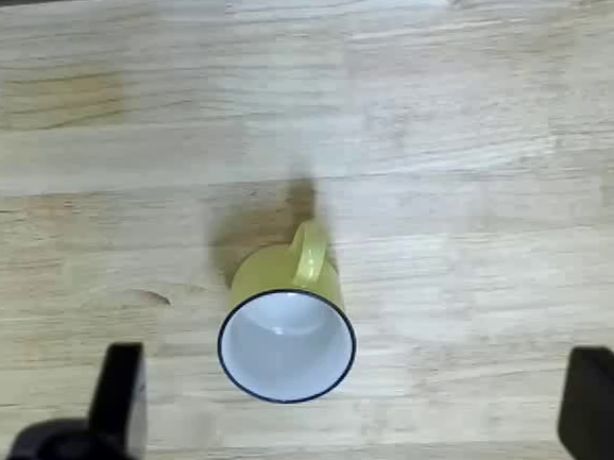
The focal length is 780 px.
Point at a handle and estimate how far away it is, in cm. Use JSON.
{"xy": [309, 239], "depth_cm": 53.3}
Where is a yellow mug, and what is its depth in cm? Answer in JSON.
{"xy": [286, 335], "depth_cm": 62.7}
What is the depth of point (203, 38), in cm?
53.3
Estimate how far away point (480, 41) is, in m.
0.520
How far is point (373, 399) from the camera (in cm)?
66.9
